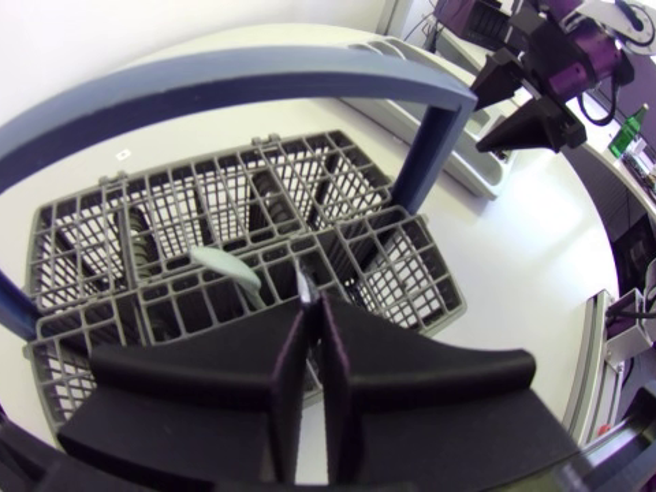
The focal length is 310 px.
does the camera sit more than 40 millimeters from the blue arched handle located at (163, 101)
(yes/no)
yes

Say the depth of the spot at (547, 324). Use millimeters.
~311 millimeters

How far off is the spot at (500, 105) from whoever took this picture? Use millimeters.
~625 millimeters

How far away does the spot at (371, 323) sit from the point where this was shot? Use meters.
~0.074 meters

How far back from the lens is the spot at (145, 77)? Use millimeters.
~52 millimeters

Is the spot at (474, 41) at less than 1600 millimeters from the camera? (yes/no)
yes

